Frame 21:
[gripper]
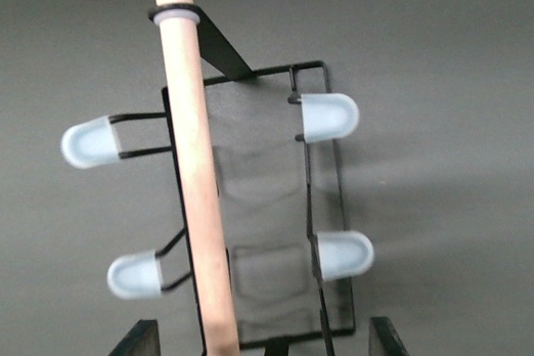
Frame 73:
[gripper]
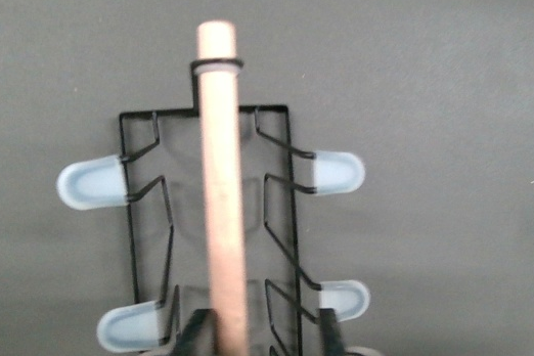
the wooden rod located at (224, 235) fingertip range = 0.051m
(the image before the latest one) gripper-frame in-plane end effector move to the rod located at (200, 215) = 0.023m left, 0.057m up
